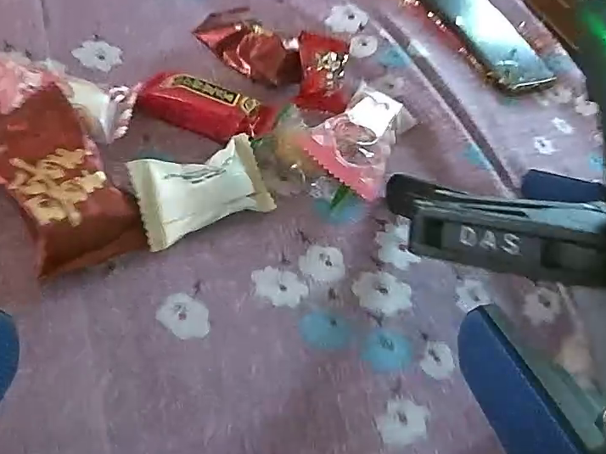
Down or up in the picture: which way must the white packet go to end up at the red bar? Up
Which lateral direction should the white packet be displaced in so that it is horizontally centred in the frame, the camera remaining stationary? Right
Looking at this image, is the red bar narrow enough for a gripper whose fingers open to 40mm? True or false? True
